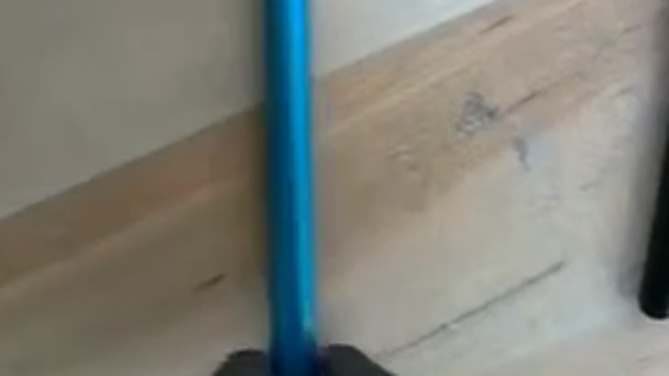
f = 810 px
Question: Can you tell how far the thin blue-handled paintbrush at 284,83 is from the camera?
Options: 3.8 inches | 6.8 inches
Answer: 3.8 inches

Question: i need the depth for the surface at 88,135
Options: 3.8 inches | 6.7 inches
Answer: 3.8 inches

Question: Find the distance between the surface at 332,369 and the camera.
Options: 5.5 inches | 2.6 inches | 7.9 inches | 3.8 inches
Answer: 3.8 inches

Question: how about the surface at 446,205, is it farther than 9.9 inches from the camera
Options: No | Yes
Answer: No

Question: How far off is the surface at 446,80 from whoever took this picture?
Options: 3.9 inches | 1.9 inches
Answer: 3.9 inches

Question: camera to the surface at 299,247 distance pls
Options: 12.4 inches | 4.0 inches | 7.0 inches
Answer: 4.0 inches

